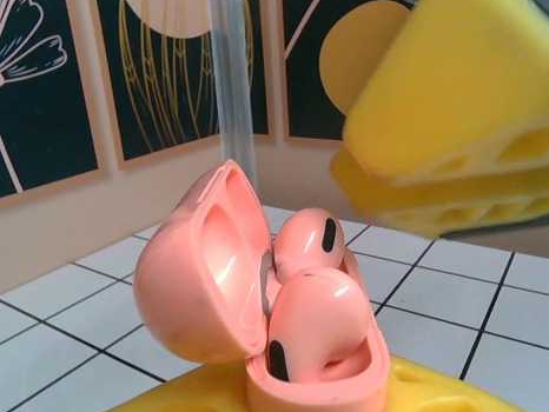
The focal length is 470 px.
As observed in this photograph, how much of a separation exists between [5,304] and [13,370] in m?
0.139

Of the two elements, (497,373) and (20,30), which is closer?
(497,373)

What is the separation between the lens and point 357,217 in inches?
30.11

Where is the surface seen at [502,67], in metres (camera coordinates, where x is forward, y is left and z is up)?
(0.071, -0.036, 0.022)

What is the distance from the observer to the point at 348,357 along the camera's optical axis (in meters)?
0.069

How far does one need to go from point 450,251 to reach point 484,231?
1.655 ft

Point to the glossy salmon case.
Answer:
[321, 403]

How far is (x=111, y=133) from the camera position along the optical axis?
65.5 cm

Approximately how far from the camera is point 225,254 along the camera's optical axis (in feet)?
0.247

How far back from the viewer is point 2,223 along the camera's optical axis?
55.3 cm

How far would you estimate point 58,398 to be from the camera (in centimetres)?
38.8

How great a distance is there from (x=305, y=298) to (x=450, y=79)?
0.140ft

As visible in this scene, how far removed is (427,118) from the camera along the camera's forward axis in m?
0.078

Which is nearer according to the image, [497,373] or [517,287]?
[497,373]

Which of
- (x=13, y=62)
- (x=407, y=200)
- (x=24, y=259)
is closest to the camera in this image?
(x=407, y=200)

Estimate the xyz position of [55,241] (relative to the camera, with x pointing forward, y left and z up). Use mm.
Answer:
(610, 280, -46)

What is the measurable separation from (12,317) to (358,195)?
523 millimetres

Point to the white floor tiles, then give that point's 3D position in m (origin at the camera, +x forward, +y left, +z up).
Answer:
[537, 367], at (0.379, -0.223, -0.137)

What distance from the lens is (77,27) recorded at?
594 mm
